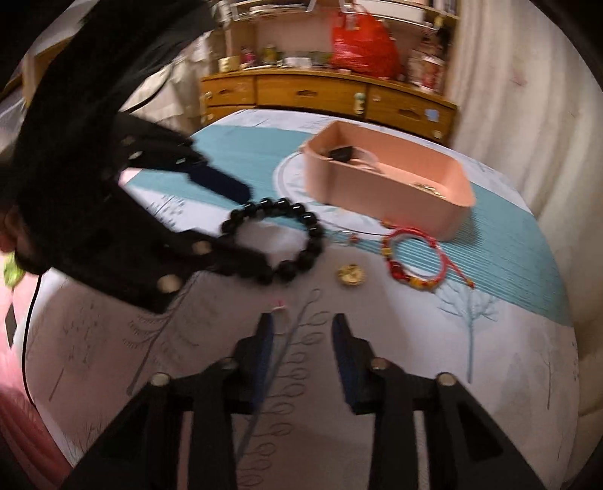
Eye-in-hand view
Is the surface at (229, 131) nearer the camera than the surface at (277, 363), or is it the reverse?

The surface at (277, 363)

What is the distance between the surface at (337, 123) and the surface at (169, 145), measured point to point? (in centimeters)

22.5 cm

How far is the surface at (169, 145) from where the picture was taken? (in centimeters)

12.3 cm

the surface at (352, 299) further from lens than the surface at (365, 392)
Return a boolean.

True

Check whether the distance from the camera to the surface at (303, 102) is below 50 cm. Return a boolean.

False

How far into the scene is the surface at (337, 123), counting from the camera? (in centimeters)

26.7 cm

